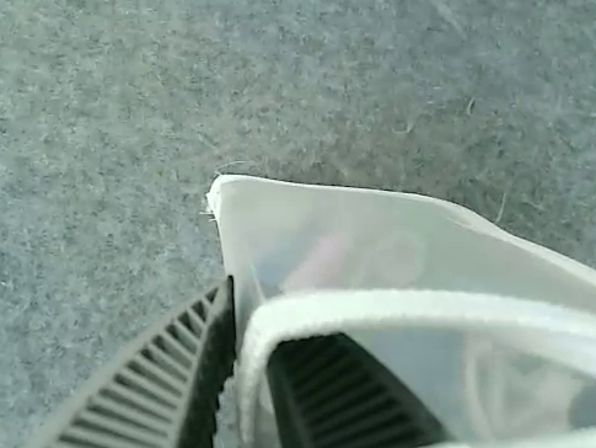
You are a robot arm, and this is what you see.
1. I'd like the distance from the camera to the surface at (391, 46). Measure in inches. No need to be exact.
12
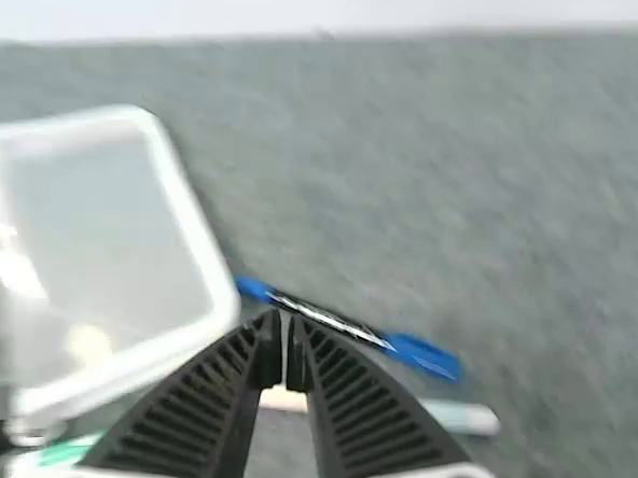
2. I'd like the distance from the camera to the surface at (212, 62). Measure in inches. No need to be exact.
17
